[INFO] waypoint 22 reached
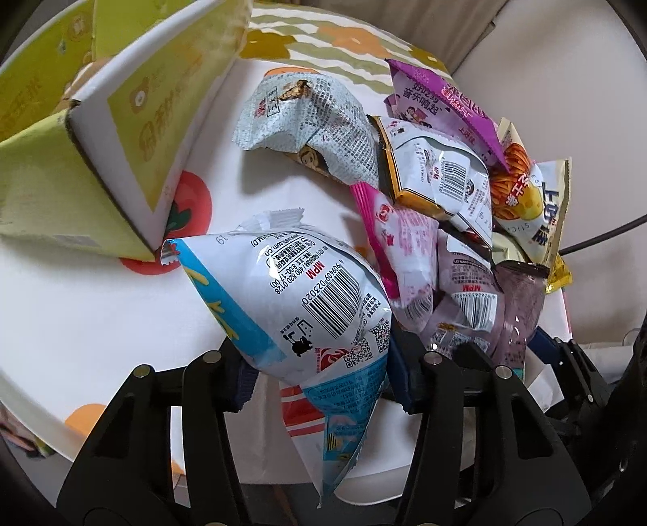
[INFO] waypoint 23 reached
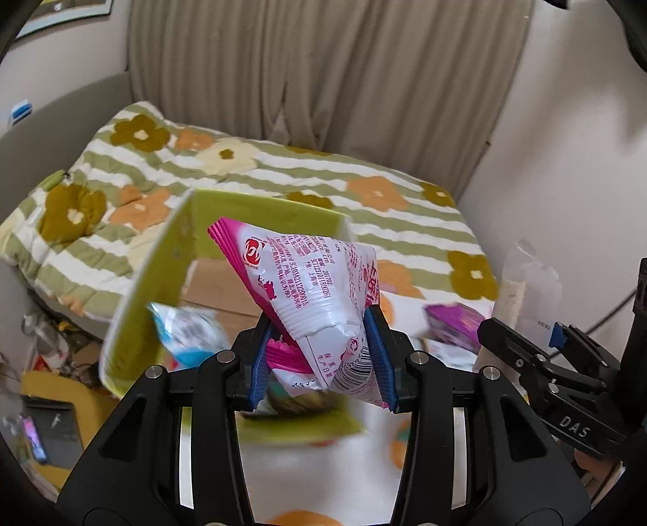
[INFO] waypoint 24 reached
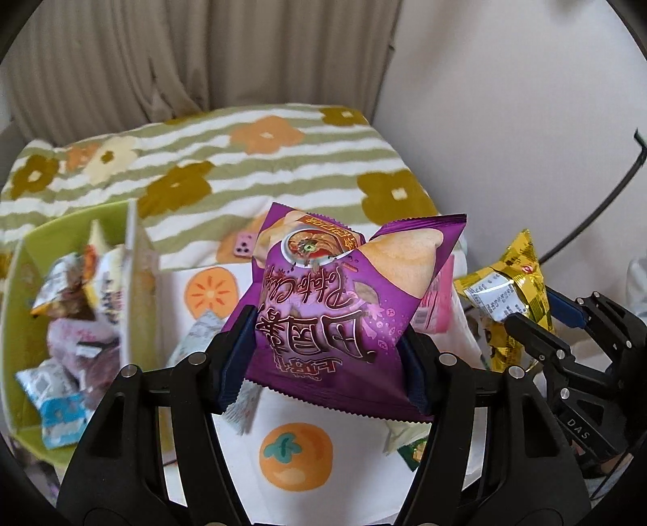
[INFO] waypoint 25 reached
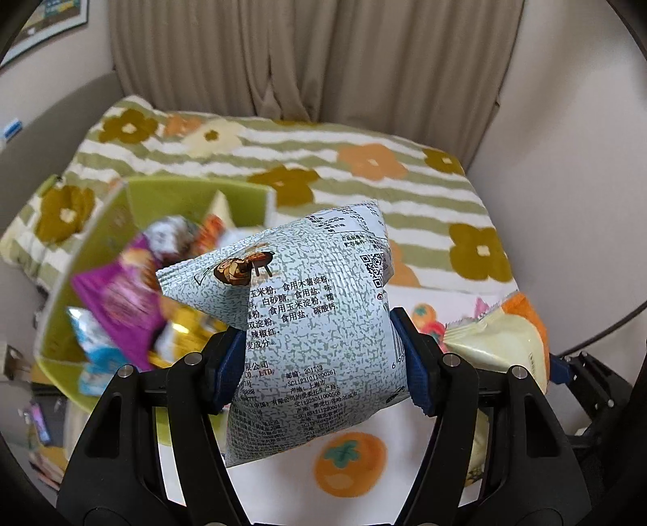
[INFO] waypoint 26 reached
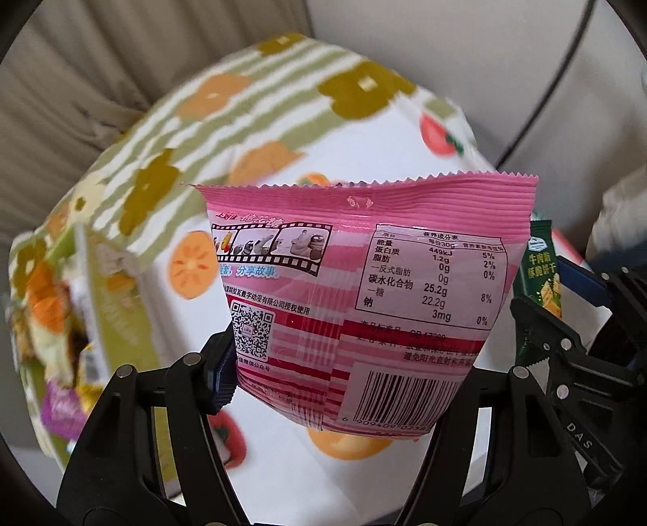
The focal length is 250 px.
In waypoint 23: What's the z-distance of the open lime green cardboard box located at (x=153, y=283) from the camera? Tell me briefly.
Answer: Estimated at 240 mm.
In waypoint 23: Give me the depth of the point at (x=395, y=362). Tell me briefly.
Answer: Close to 73 mm.
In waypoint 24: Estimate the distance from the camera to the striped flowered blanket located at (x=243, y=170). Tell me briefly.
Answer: 739 mm, roughly.
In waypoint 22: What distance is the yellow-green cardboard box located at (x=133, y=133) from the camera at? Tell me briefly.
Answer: Roughly 74 mm.
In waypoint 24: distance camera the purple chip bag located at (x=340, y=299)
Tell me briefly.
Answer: Roughly 89 mm.
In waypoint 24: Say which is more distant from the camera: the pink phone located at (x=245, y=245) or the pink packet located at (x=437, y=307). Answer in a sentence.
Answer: The farther one is the pink phone.
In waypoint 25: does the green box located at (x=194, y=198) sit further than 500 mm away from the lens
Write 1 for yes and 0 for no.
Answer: 0
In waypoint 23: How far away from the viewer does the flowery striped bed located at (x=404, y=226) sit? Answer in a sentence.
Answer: That's 944 mm.
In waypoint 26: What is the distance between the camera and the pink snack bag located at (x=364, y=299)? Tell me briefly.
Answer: 63 mm.
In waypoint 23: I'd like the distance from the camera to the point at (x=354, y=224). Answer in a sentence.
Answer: Its depth is about 873 mm.
